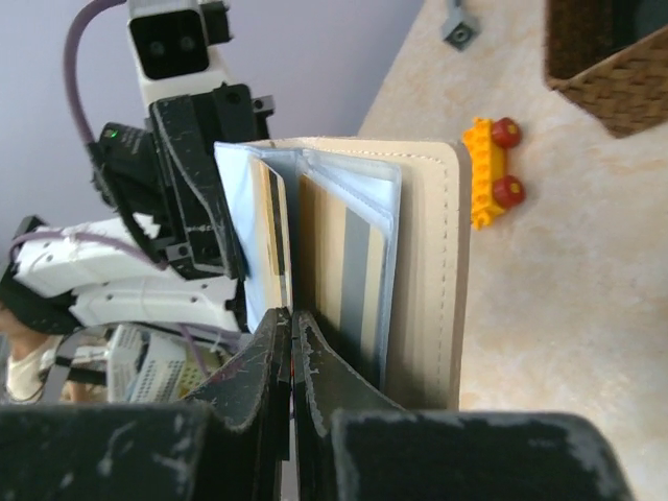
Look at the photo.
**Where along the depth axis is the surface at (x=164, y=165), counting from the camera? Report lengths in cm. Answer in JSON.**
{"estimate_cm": 26.0}

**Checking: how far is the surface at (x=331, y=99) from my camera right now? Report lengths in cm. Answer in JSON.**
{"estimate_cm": 76.8}

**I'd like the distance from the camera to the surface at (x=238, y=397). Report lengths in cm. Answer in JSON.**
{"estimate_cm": 7.6}

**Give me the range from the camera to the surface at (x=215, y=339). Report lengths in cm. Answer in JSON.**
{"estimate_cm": 88.7}

